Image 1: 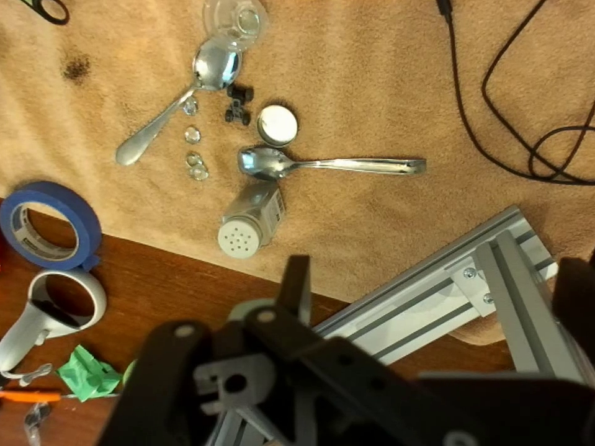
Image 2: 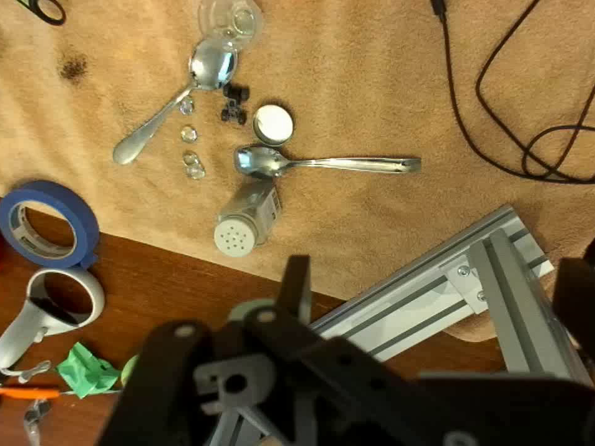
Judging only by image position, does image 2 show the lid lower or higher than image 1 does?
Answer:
lower
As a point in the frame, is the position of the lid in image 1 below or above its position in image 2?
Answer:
above
